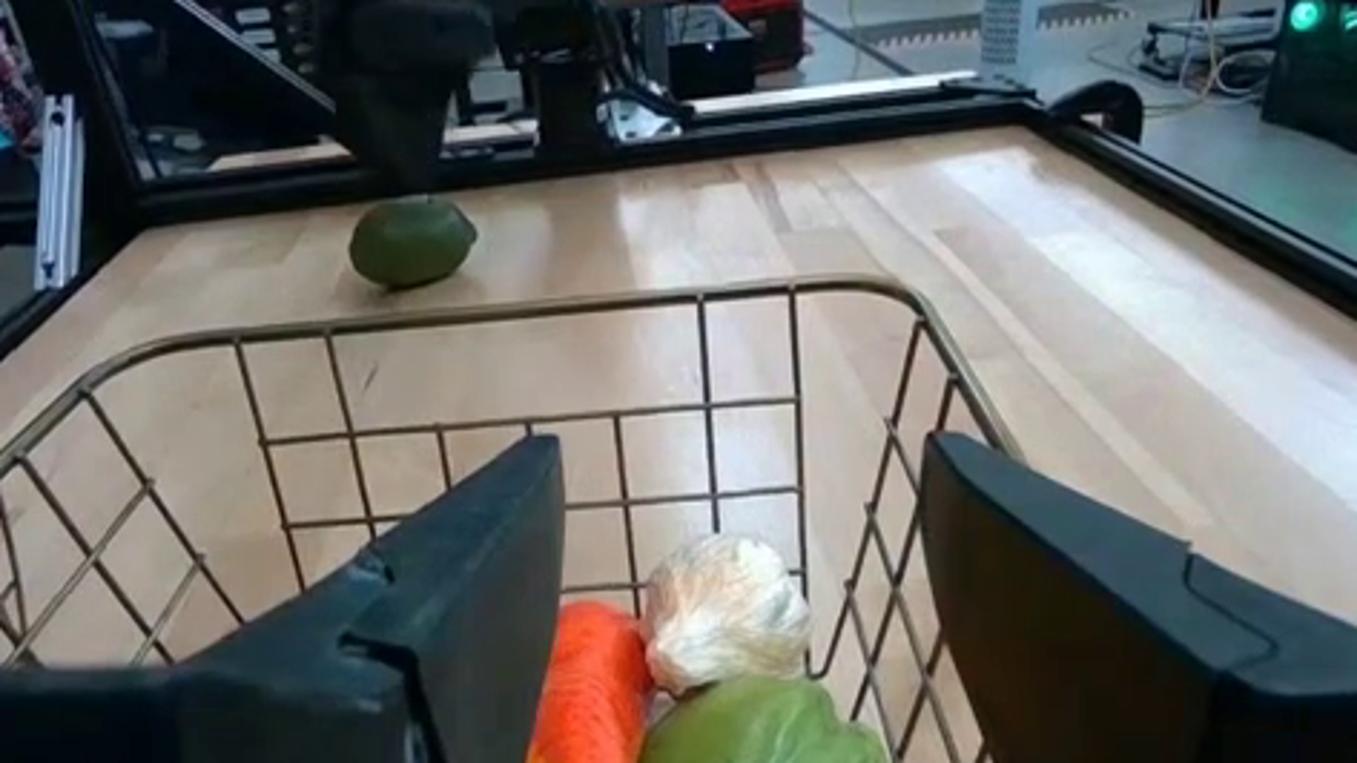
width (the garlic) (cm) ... 3.7
